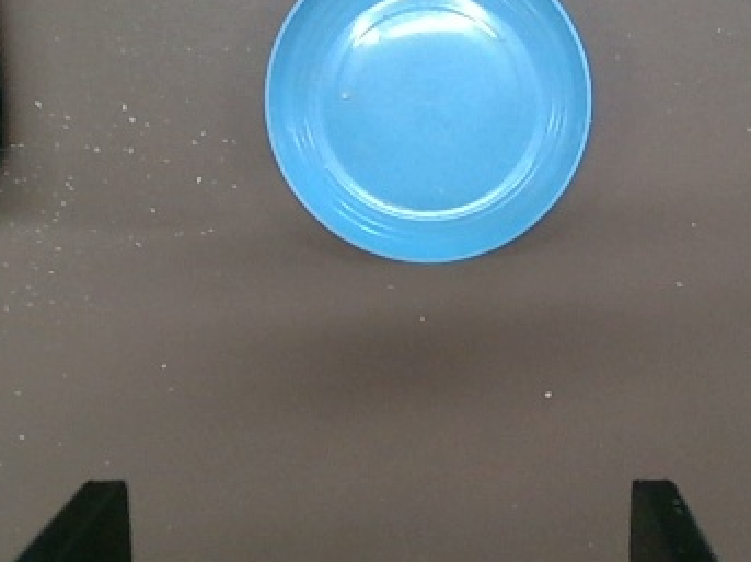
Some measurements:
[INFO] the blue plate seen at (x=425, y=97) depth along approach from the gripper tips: 0.379 metres.
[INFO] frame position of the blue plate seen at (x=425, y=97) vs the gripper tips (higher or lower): Higher.
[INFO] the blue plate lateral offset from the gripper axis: Right by 0.003 metres.
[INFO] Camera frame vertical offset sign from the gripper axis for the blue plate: Up.
